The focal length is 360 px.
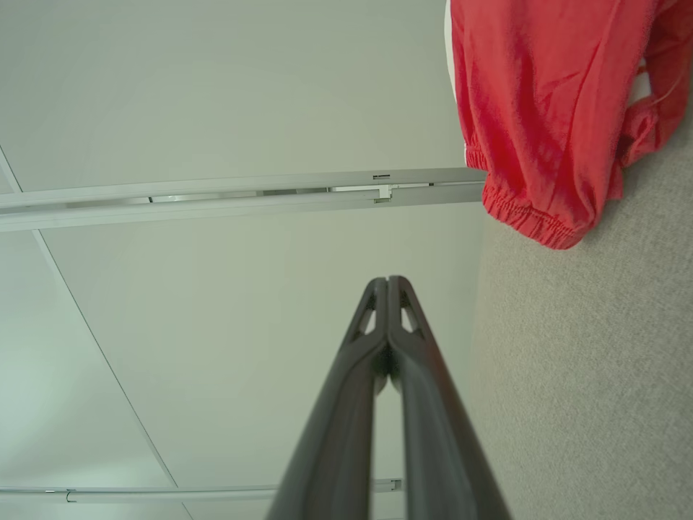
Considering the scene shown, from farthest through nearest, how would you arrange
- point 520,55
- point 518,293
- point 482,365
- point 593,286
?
point 482,365
point 518,293
point 593,286
point 520,55

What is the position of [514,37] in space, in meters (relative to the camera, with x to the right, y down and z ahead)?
(0.066, -0.087, 0.132)

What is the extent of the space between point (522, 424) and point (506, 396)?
0.036m

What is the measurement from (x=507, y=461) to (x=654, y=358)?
22.5 centimetres

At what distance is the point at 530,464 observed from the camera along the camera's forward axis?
0.897 ft

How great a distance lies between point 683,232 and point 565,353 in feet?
0.360

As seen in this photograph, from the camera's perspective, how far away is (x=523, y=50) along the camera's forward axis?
0.434 feet

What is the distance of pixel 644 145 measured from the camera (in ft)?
0.405

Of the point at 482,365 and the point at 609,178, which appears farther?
the point at 482,365

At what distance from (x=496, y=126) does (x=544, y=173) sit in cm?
3.3

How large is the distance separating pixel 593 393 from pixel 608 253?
8.0cm

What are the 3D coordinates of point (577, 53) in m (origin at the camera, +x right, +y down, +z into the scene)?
(0.083, -0.075, 0.119)

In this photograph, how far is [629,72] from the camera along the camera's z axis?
4.21 inches

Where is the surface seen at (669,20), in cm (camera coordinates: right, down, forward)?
(11.1, -8.3, 10.8)

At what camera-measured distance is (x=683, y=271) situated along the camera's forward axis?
131 mm

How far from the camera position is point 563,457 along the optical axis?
0.735 feet

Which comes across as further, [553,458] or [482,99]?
[553,458]

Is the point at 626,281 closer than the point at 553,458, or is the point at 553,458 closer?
the point at 626,281

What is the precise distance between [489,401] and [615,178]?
29.8 cm

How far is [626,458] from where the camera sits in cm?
16.5

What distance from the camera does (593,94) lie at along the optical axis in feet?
0.387

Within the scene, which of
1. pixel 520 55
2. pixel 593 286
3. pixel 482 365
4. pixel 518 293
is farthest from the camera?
pixel 482 365

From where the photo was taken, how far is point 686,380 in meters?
0.131
